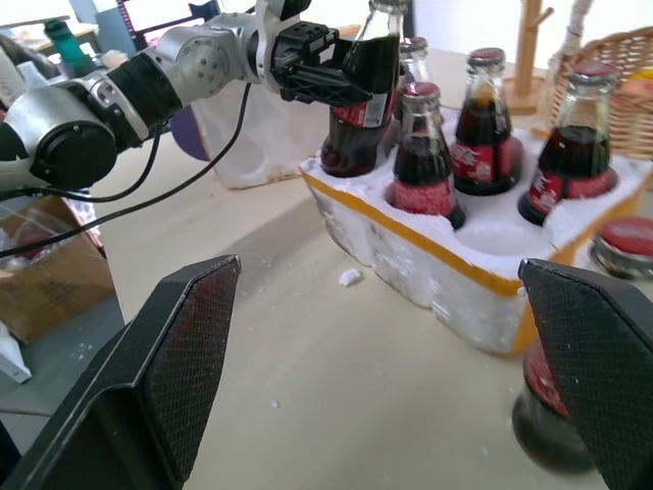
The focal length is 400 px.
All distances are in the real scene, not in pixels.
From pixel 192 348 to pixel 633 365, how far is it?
0.240ft

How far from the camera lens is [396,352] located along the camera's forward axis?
0.34 meters

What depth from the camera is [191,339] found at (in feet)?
0.23

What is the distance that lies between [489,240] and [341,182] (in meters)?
0.14

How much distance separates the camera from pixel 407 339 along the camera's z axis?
346mm

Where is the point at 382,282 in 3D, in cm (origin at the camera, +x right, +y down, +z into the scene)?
(6.0, 3.7, 40.1)

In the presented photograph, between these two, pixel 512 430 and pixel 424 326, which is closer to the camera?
pixel 512 430

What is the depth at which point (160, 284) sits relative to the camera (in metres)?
0.08

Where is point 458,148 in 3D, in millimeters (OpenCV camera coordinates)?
(119, -83, 347)

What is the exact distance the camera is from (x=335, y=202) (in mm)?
382

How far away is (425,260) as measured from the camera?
306mm

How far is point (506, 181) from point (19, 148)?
38.6 cm

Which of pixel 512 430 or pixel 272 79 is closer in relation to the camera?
pixel 512 430

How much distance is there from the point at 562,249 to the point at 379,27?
20.8 centimetres

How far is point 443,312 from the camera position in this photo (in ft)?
1.07

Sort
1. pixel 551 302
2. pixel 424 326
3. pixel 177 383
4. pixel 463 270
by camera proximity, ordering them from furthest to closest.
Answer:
pixel 424 326 > pixel 463 270 > pixel 551 302 > pixel 177 383

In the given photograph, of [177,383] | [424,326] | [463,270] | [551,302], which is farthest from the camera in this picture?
[424,326]

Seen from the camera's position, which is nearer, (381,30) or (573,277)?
(573,277)

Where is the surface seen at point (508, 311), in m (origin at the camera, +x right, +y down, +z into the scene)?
(0.126, 0.045, 0.270)

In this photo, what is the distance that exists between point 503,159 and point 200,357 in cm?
32.6

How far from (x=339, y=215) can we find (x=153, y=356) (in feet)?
1.10

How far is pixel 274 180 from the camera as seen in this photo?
59.0 cm

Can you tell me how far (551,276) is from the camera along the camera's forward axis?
88mm
